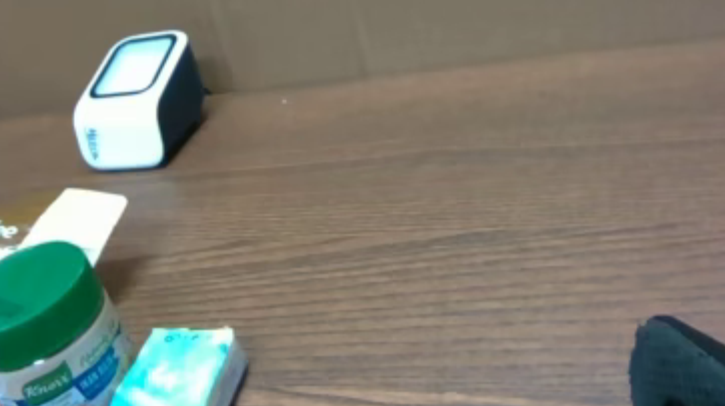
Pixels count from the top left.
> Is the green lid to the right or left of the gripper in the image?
Left
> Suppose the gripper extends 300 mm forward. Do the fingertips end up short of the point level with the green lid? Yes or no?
No
